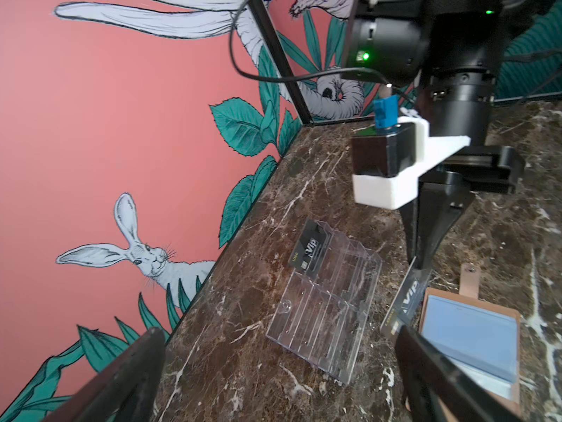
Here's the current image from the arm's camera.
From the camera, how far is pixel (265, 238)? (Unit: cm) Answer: The image puts pixel (265, 238) at a depth of 62.0 centimetres.
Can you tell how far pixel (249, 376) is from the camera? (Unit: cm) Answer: The estimated depth of pixel (249, 376) from the camera is 43.8 centimetres.
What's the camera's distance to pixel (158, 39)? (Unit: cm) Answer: The image puts pixel (158, 39) at a depth of 52.0 centimetres.
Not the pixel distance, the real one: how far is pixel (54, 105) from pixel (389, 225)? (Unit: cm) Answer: Pixel (54, 105) and pixel (389, 225) sit about 65.2 centimetres from each other.
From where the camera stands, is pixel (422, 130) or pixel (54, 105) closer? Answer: In the depth comparison of pixel (422, 130) and pixel (54, 105), the closer one is pixel (422, 130).
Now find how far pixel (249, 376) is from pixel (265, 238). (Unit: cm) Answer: A string stretched from pixel (265, 238) to pixel (249, 376) would measure 28.3 centimetres.
